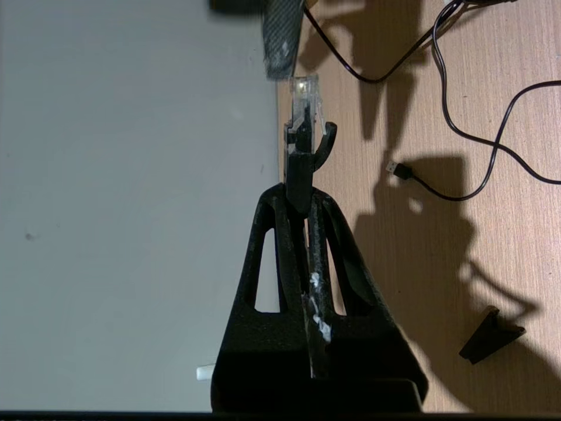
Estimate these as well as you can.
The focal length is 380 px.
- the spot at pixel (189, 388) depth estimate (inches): 17.9
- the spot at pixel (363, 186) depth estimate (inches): 20.2
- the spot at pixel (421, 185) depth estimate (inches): 18.1
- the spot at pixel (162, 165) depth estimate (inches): 18.0
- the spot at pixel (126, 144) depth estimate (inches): 16.7
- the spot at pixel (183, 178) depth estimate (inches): 18.8
